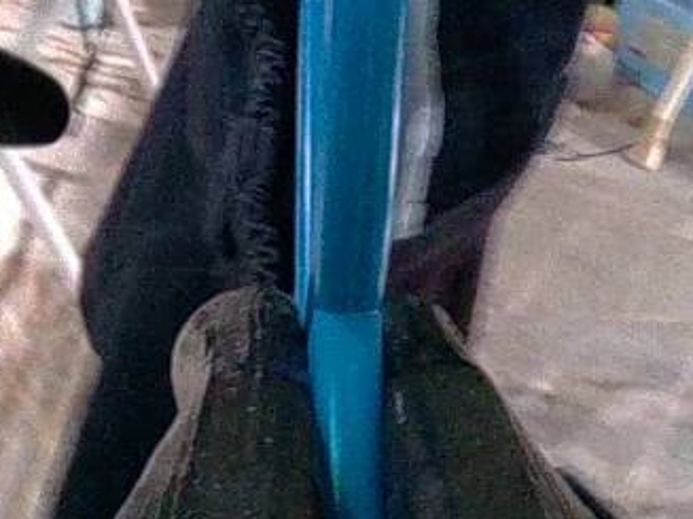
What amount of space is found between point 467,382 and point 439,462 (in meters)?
0.011

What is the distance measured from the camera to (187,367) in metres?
0.085

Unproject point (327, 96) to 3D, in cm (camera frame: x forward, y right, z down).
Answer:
(7.6, -0.2, -1.4)

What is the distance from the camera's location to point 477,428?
70mm

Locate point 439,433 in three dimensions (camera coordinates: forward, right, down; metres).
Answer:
(0.069, 0.007, 0.014)

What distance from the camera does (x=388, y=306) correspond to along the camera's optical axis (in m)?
0.087

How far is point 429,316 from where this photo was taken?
3.37 inches

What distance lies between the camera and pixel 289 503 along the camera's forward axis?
0.062 metres

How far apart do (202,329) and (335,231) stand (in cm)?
1.9

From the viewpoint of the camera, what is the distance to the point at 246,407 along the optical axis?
0.231 feet

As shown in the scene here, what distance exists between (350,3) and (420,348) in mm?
31

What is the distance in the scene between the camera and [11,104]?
0.631 feet

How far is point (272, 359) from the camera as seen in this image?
7.8 cm

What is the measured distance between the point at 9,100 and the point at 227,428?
149 millimetres

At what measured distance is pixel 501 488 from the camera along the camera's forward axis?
0.211ft

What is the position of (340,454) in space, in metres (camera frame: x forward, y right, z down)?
(0.070, -0.001, 0.016)
